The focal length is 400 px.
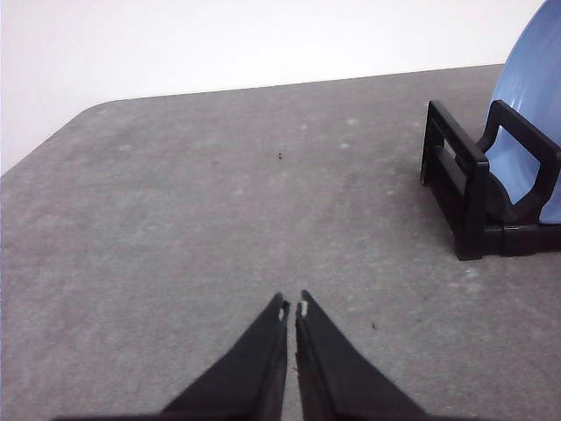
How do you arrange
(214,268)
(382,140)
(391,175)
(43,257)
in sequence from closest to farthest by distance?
(214,268) < (43,257) < (391,175) < (382,140)

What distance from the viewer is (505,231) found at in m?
0.284

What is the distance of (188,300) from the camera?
0.289m

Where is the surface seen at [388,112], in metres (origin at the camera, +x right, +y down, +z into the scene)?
(0.133, -0.133, 0.546)

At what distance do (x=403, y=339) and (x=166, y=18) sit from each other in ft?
2.049

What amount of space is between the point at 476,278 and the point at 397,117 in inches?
11.88

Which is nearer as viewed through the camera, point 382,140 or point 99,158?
point 382,140

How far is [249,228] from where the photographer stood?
0.354 m

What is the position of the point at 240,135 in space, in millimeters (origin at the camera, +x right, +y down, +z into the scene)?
(-69, -99, 533)

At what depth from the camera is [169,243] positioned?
0.349 metres

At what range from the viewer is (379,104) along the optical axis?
572 millimetres

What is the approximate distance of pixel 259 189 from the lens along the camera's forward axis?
41.0cm

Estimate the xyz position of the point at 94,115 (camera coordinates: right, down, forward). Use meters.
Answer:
(-0.332, -0.159, 0.674)

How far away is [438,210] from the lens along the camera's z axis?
0.347 metres

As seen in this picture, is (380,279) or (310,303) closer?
(310,303)

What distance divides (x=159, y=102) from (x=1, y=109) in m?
0.297

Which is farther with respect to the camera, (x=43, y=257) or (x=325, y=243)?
(x=43, y=257)

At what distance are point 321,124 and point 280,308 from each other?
0.449 meters

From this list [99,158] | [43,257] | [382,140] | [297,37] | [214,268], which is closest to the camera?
[214,268]

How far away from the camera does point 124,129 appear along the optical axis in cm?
60.1

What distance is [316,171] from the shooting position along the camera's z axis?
42.9 cm

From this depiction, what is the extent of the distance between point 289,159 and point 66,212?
242 mm

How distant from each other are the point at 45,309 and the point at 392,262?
0.261m
